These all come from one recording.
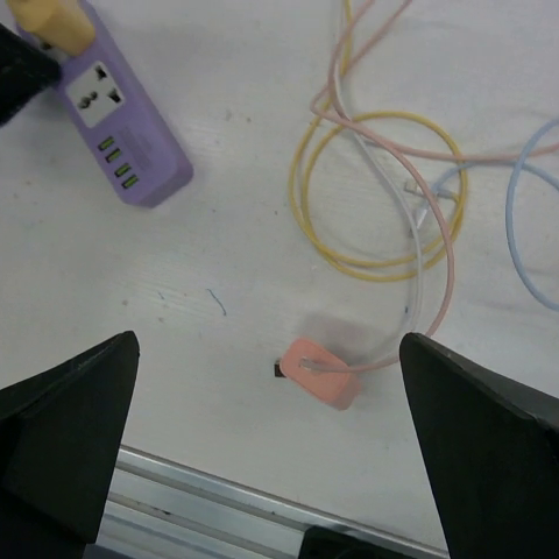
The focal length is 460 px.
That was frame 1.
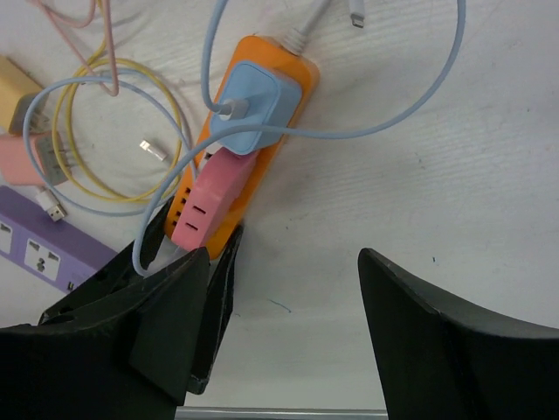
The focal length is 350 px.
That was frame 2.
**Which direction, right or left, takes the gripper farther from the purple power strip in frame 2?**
Right

